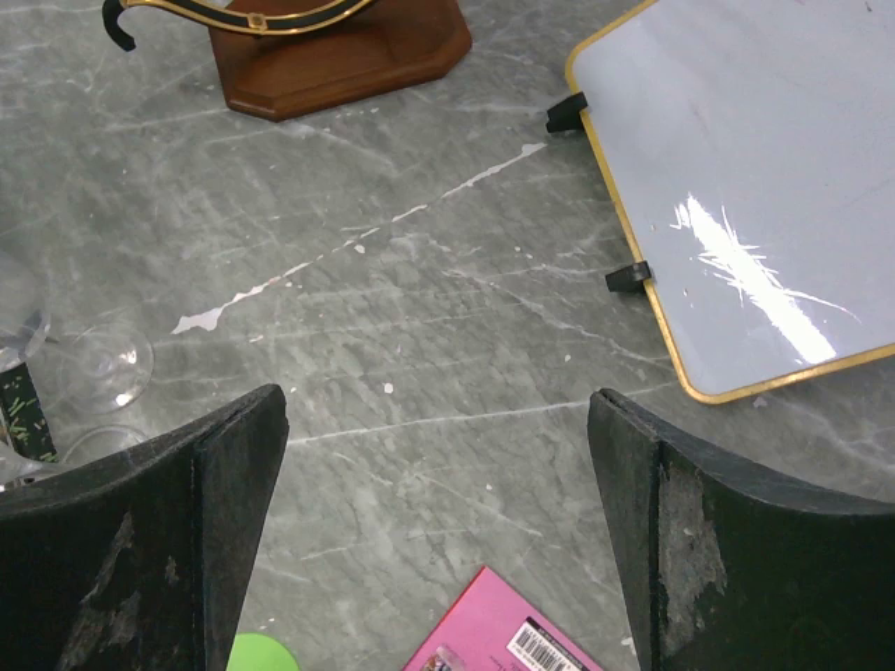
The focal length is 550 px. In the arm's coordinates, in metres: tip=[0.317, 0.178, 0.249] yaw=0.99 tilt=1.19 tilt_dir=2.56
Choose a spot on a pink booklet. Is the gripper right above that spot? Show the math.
Pink booklet: at (492, 629)
Where the gripper would land: (452, 461)
Error right in the picture ≈ 0.025 m
Error up in the picture ≈ -0.104 m
Picture right, in the arm's axes = (cos(yaw), sin(yaw)) = (cos(0.99), sin(0.99)) = (0.549, 0.836)
Picture up, in the arm's axes = (-sin(yaw), cos(yaw)) = (-0.836, 0.549)
Move = error right * picture right + error up * picture up = 0.025 * (0.549, 0.836) + (-0.104) * (-0.836, 0.549) = (0.101, -0.036) m
Goal = tip + move = (0.317, 0.178) + (0.101, -0.036) = (0.418, 0.142) m
Distance to move = sqrt(0.101^2 + (-0.036)^2) = 0.107 m
Lined up (within 0.02 m)? 0.107 >= 0.02, so no
